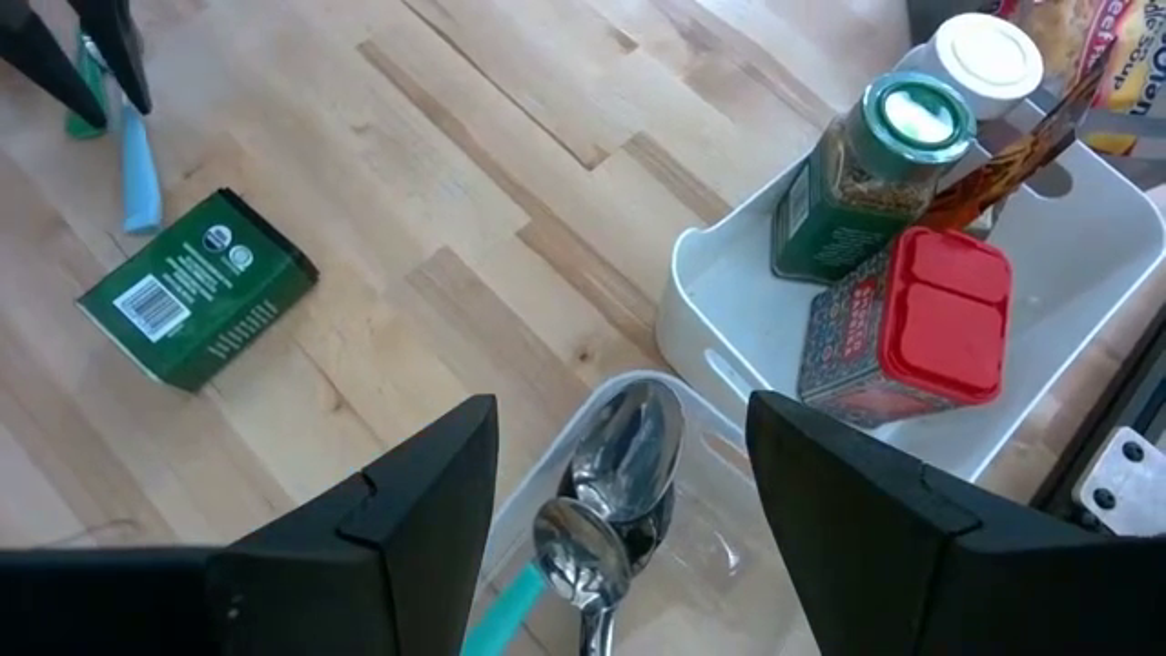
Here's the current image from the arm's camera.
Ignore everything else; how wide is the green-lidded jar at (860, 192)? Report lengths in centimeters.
Approximately 5.1 centimeters.
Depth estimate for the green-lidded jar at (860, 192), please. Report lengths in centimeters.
It's 23.8 centimeters away.
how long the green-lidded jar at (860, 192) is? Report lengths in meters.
Somewhere around 0.107 meters.
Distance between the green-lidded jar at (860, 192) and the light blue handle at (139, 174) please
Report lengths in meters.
Just about 0.348 meters.
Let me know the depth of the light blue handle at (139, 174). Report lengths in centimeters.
Roughly 30.3 centimeters from the viewpoint.
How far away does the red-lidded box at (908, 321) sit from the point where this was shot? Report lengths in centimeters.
Estimated at 22.0 centimeters.
